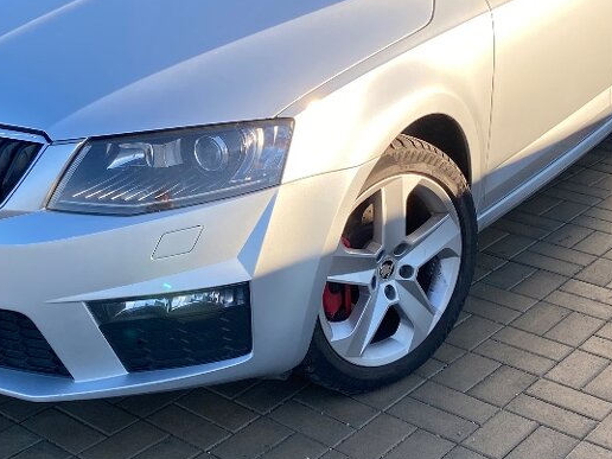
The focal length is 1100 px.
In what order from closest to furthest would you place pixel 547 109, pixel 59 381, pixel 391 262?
pixel 59 381 → pixel 391 262 → pixel 547 109

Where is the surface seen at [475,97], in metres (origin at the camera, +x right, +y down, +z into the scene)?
(0.54, -0.42, 3.56)

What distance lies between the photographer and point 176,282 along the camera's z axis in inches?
108

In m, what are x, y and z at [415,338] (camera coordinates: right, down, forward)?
(0.35, 0.35, 3.56)

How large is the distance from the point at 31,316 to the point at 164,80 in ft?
2.26

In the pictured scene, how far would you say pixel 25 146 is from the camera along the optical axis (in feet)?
8.91

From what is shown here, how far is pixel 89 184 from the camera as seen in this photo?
2.69 meters

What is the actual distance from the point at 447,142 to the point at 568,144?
1.09 m

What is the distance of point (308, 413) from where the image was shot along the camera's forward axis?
11.2 feet

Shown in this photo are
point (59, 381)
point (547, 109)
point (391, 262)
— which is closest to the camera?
point (59, 381)

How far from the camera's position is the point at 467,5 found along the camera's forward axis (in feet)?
11.6

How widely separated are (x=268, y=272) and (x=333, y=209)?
26cm

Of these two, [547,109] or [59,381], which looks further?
[547,109]

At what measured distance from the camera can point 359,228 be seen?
3.26 m

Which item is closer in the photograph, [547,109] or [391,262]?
[391,262]

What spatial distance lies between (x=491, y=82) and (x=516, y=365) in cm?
94

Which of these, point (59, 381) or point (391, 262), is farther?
point (391, 262)

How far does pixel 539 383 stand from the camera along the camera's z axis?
3.62m

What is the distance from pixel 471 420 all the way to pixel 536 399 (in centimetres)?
26

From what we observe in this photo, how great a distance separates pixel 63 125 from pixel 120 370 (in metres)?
0.66

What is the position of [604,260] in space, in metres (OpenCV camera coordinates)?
(1.22, 0.13, 4.60)

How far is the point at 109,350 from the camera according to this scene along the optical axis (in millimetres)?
2815

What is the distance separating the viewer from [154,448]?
126 inches
